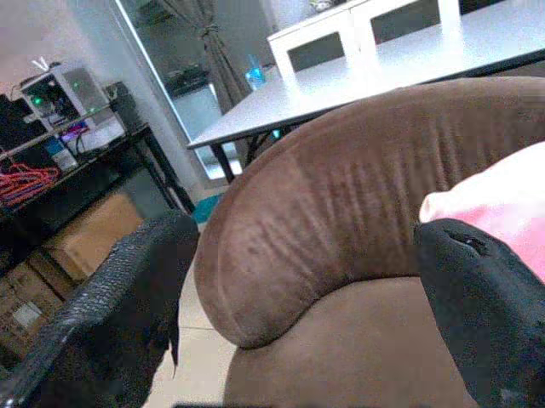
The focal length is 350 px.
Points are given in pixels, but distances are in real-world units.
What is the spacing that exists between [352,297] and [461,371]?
721 millimetres

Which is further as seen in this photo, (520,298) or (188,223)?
(188,223)

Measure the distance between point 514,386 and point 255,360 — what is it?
72.3cm

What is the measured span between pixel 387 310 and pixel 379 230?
0.162m

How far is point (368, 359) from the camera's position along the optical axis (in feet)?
1.995

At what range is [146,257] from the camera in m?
0.070

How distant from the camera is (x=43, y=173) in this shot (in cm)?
135.7

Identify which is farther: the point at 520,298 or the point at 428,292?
the point at 428,292

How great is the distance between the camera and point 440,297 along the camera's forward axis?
0.086 m

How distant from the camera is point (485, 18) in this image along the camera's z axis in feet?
3.420

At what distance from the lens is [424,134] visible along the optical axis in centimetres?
66.8

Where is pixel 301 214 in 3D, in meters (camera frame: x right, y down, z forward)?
(0.056, 0.022, 0.754)

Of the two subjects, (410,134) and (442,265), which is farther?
(410,134)

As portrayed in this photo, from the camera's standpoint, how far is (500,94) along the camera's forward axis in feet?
1.984

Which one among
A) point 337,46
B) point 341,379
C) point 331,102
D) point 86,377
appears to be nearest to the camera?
point 86,377

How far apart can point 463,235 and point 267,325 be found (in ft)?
2.293

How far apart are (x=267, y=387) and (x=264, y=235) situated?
0.288 meters

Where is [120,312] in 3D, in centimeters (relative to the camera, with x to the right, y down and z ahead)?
(-2.8, 1.9, 6.2)

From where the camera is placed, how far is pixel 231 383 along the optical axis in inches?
27.88

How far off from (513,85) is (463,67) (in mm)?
153

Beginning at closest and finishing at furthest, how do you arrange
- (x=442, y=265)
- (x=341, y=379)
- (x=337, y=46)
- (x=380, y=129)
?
1. (x=442, y=265)
2. (x=341, y=379)
3. (x=380, y=129)
4. (x=337, y=46)

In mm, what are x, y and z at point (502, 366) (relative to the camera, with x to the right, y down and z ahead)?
(42, 30, 64)

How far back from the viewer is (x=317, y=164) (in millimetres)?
754
